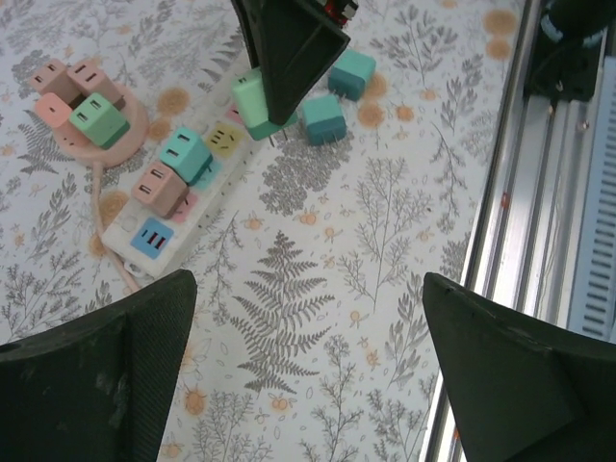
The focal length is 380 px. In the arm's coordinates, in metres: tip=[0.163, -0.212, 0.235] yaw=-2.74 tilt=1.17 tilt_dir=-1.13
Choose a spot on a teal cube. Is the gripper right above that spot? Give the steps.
Teal cube: pixel (183, 152)
Going straight down, the gripper lands at: (332, 320)
Error right in the picture ≈ -0.133 m
Error up in the picture ≈ 0.148 m
Picture right, in the arm's axes = (cos(yaw), sin(yaw)) = (cos(-2.74), sin(-2.74)) = (-0.920, -0.391)
Picture up, in the arm's axes = (-sin(yaw), cos(yaw)) = (0.391, -0.920)
Move = error right × picture right + error up × picture up = -0.133 × (-0.920, -0.391) + 0.148 × (0.391, -0.920) = (0.180, -0.084) m
Target = tip + move = (0.163, -0.212) + (0.180, -0.084) = (0.343, -0.296) m
Length of the move = √(0.180² + (-0.084)²) = 0.199 m
Lined up (within 0.02 m)? 0.199 ≥ 0.02, so no
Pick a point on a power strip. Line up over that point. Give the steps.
Power strip: pixel (125, 231)
Going straight down, the gripper lands at: (332, 320)
Error right in the picture ≈ -0.206 m
Error up in the picture ≈ 0.085 m
Picture right, in the arm's axes = (cos(yaw), sin(yaw)) = (cos(-2.74), sin(-2.74)) = (-0.920, -0.391)
Picture up, in the arm's axes = (-sin(yaw), cos(yaw)) = (0.391, -0.920)
Move = error right × picture right + error up × picture up = -0.206 × (-0.920, -0.391) + 0.085 × (0.391, -0.920) = (0.223, 0.002) m
Target = tip + move = (0.163, -0.212) + (0.223, 0.002) = (0.386, -0.210) m
Length of the move = √(0.223² + 0.002²) = 0.223 m
Lined up to begin with (within 0.02 m)? 0.223 ≥ 0.02, so no
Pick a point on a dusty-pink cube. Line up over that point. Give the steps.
Dusty-pink cube: pixel (159, 188)
Going straight down, the gripper lands at: (332, 320)
Error right in the picture ≈ -0.151 m
Error up in the picture ≈ 0.112 m
Picture right, in the arm's axes = (cos(yaw), sin(yaw)) = (cos(-2.74), sin(-2.74)) = (-0.920, -0.391)
Picture up, in the arm's axes = (-sin(yaw), cos(yaw)) = (0.391, -0.920)
Move = error right × picture right + error up × picture up = -0.151 × (-0.920, -0.391) + 0.112 × (0.391, -0.920) = (0.183, -0.044) m
Target = tip + move = (0.163, -0.212) + (0.183, -0.044) = (0.346, -0.256) m
Length of the move = √(0.183² + (-0.044)²) = 0.188 m
Lined up to begin with (within 0.02 m)? 0.188 ≥ 0.02, so no
